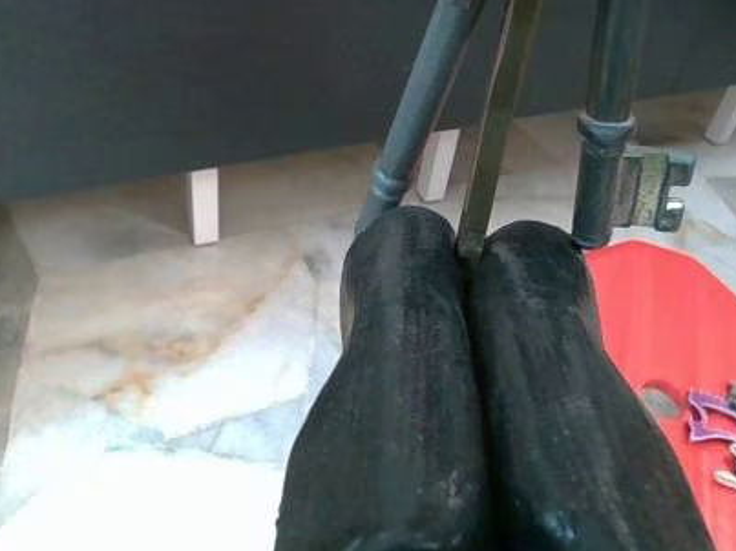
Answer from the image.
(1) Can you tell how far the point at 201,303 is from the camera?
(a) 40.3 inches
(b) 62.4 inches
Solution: (a)
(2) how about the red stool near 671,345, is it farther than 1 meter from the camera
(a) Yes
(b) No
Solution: (b)
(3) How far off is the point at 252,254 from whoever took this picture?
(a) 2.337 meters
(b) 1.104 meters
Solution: (b)
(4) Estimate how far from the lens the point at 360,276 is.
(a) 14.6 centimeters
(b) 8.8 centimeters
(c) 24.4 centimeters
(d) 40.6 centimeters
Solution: (b)
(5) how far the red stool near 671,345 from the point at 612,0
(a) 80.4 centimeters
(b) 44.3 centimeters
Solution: (b)
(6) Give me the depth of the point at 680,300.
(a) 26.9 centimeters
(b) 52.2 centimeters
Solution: (b)
